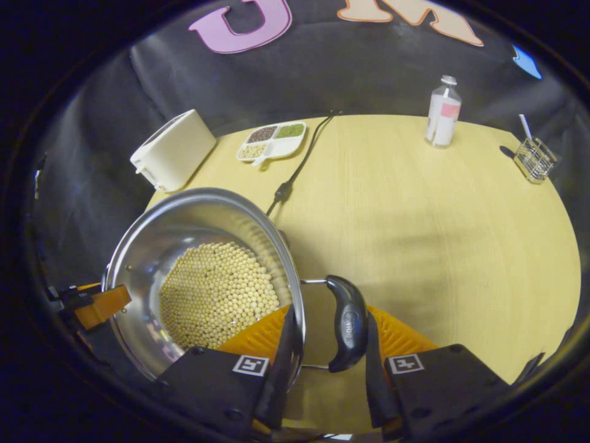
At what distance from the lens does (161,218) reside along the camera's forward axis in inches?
8.16

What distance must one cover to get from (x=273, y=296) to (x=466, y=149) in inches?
19.83

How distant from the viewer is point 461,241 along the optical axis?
21.1 cm

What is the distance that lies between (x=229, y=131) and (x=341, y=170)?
18.52 inches

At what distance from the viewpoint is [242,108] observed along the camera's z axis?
49.7cm

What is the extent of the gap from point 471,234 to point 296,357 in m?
0.30

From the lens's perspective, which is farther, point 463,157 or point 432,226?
point 463,157

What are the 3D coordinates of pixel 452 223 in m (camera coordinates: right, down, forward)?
(0.235, 0.002, 0.230)

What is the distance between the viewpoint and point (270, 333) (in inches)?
3.91

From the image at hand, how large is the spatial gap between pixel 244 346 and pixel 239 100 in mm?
628

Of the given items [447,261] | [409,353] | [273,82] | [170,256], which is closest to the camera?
[409,353]

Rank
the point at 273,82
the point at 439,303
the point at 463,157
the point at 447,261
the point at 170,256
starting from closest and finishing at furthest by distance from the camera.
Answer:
the point at 439,303 < the point at 447,261 < the point at 170,256 < the point at 463,157 < the point at 273,82

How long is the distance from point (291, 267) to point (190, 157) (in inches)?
18.34

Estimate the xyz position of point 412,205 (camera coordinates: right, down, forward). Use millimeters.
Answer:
(181, -29, 269)

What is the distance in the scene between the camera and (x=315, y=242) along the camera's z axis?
28.4 centimetres

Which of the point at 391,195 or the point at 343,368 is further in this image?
the point at 391,195

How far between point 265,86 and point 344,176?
38.2 centimetres

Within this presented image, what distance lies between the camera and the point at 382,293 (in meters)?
0.21

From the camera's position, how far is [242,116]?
529 millimetres

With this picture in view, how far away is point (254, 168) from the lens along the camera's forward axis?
41.3cm

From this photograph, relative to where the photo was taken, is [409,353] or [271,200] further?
[271,200]

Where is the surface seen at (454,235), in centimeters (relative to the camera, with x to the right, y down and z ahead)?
(23.1, 2.3, 21.9)

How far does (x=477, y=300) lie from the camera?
0.16 m
